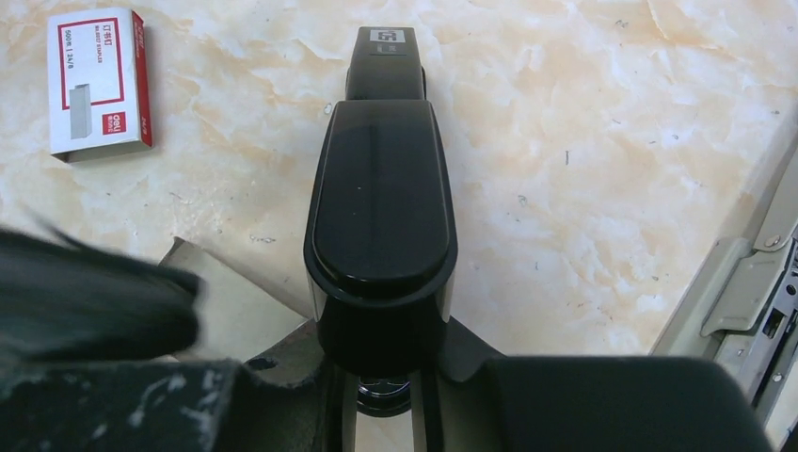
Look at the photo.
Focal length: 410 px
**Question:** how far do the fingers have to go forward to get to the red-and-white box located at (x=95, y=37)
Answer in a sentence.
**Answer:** The red-and-white box located at (x=95, y=37) lies ahead of the gripper tips, along the gripper axis, by 107 mm.

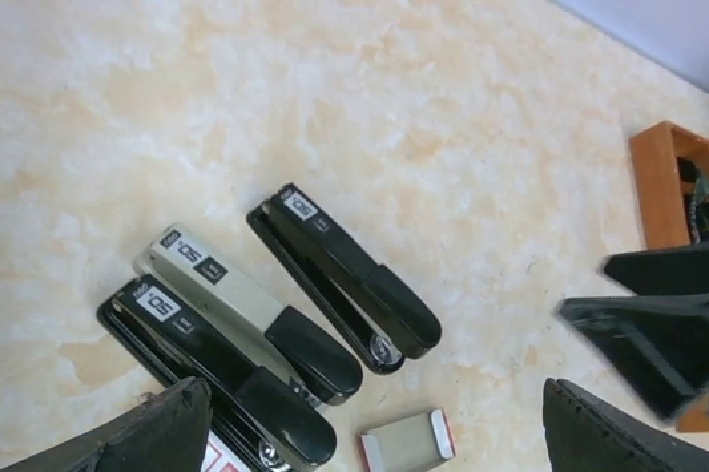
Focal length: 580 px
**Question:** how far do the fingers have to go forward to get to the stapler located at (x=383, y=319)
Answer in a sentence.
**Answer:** The stapler located at (x=383, y=319) lies ahead of the gripper tips, along the gripper axis, by 163 mm.

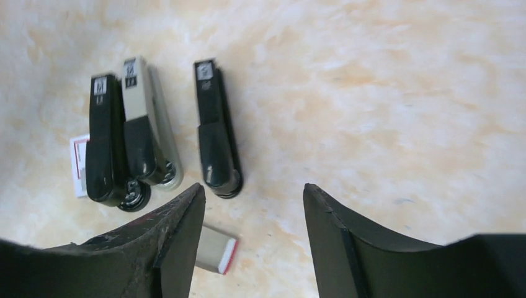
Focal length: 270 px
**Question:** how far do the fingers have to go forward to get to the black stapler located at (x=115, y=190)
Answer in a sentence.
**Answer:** The black stapler located at (x=115, y=190) lies ahead of the gripper tips, along the gripper axis, by 50 mm.

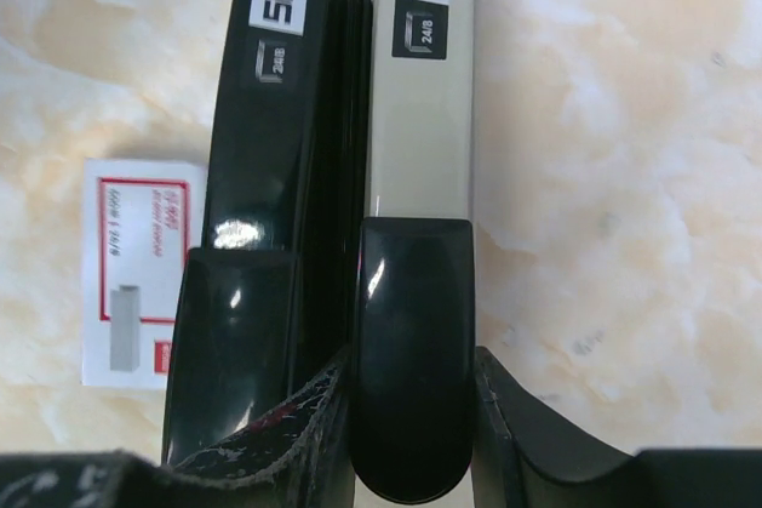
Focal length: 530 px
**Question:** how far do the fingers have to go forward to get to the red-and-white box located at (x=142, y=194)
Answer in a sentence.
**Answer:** The red-and-white box located at (x=142, y=194) lies ahead of the gripper tips, along the gripper axis, by 38 mm.

